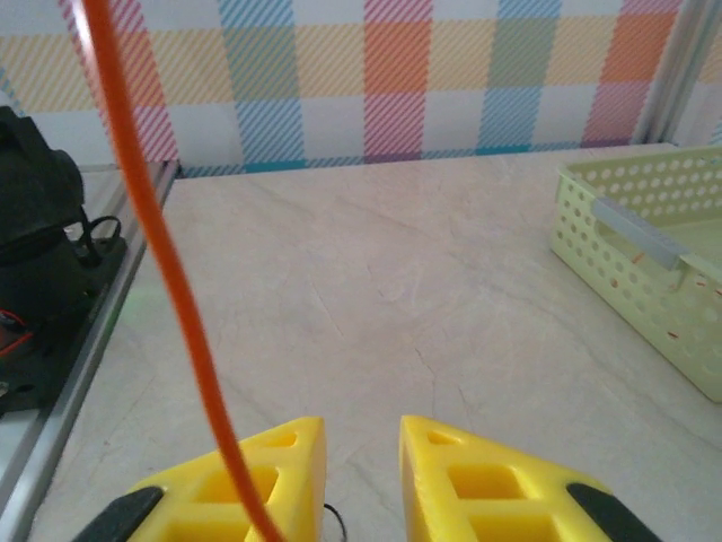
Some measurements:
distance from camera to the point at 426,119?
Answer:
25.1 in
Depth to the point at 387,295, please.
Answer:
14.7 in
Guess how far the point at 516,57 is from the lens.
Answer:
23.8 in
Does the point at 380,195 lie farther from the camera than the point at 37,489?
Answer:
yes
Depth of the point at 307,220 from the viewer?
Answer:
18.8 in
